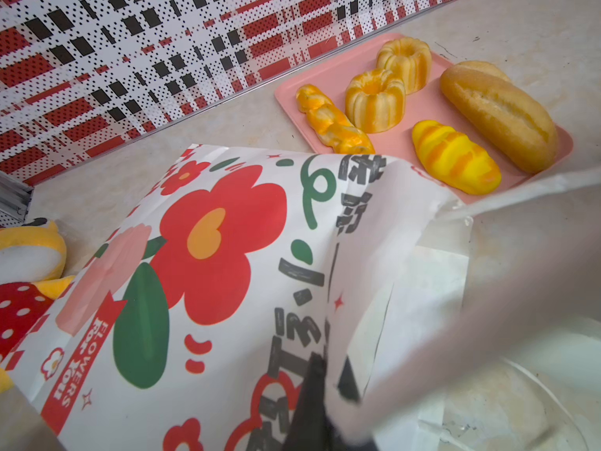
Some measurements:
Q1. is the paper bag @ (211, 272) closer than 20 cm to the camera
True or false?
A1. true

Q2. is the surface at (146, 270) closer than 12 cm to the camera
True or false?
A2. false

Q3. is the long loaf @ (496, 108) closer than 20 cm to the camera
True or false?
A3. false

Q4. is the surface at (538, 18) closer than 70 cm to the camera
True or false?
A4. true

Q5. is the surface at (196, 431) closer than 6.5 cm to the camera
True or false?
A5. false

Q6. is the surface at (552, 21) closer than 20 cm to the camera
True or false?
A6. false

